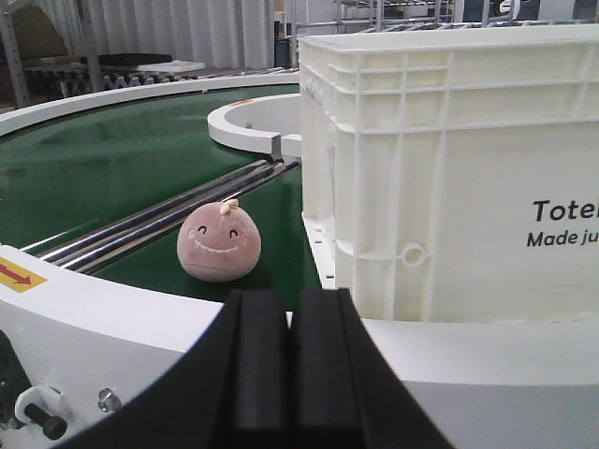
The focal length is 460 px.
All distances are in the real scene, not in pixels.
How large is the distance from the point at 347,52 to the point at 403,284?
0.160m

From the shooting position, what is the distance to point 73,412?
37.9 centimetres

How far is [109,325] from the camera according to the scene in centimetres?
33.6

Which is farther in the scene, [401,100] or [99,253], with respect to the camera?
[99,253]

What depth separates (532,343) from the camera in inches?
11.52

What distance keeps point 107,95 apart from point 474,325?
58.01 inches

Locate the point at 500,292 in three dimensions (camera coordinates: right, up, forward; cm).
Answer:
(15.7, -6.4, 34.0)

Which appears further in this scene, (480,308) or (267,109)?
(267,109)

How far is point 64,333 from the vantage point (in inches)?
13.75

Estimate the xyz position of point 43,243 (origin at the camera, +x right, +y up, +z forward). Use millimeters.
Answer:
(-296, -48, 573)

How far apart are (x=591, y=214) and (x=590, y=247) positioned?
2.6 cm

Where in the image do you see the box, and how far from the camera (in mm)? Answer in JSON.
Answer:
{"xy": [459, 178], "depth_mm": 303}

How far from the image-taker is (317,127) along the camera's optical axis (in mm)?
496

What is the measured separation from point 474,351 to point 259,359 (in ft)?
0.799

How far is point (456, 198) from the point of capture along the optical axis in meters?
0.309

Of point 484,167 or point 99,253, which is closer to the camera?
point 484,167

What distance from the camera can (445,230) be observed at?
0.317 m

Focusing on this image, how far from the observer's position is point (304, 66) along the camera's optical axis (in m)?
0.489
